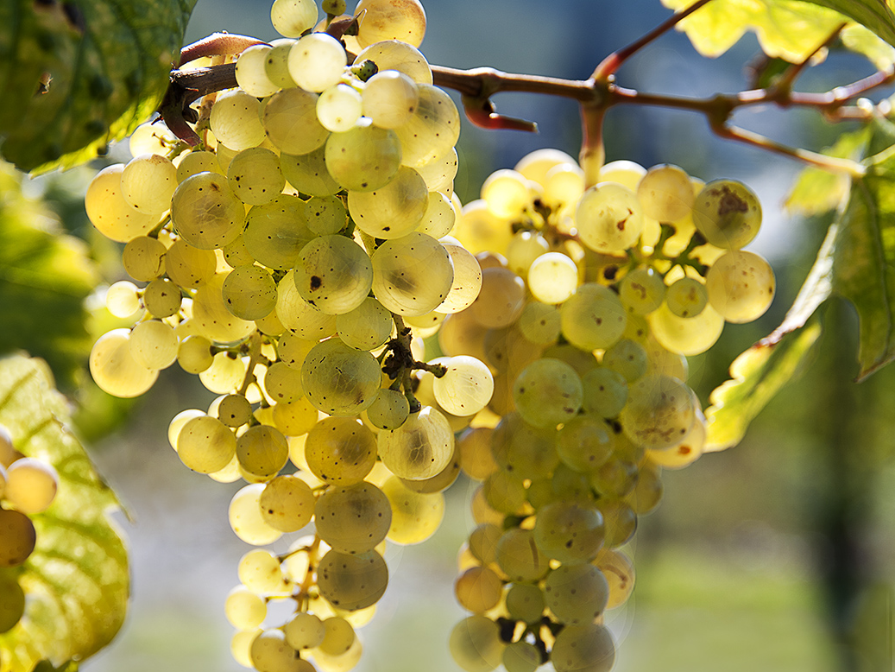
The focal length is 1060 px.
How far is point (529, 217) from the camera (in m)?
0.266
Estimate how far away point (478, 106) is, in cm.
22.7
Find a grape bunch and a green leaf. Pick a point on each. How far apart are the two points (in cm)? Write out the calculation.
Grape bunch: at (587, 388), depth ≈ 24.7 cm
Green leaf: at (66, 528), depth ≈ 26.3 cm
Gap across the image ≈ 13.1 cm
Depth gap = 26.3 - 24.7 = 1.6 cm
Total distance = sqrt(gap across the image^2 + depth gap^2) = sqrt(13.1^2 + 1.6^2) = 13.2 cm
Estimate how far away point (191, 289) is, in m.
0.218
